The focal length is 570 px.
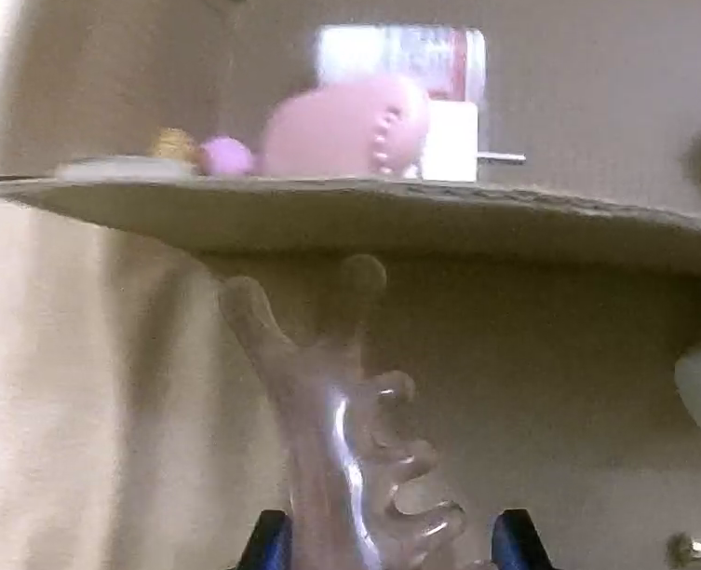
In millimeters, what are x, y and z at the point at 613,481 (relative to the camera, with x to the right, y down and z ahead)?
(73, 53, 141)

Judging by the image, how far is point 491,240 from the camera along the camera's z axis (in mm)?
122

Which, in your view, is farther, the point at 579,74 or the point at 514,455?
the point at 579,74

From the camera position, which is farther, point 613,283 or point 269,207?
point 613,283

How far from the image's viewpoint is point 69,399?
6.52 inches

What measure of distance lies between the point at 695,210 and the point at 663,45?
6.4 cm

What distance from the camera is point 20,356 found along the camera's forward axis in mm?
173

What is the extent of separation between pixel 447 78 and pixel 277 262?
0.081 m

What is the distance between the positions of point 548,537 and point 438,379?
54 millimetres

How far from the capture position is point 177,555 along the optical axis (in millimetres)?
148

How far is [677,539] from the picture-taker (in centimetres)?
13.3

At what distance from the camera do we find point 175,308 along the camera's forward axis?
171 millimetres

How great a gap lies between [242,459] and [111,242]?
8.5 centimetres

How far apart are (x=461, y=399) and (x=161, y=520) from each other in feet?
0.308

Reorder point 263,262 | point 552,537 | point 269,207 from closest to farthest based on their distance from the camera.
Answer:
point 269,207
point 552,537
point 263,262

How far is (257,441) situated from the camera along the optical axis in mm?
156

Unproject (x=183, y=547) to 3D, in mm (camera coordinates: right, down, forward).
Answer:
(-50, 74, 149)

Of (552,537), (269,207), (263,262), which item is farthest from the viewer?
(263,262)

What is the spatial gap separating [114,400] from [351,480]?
0.094 meters

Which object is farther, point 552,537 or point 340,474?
point 552,537

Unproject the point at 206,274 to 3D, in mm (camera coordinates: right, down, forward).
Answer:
(-44, -4, 173)

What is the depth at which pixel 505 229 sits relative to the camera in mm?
106

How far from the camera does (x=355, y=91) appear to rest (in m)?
0.145
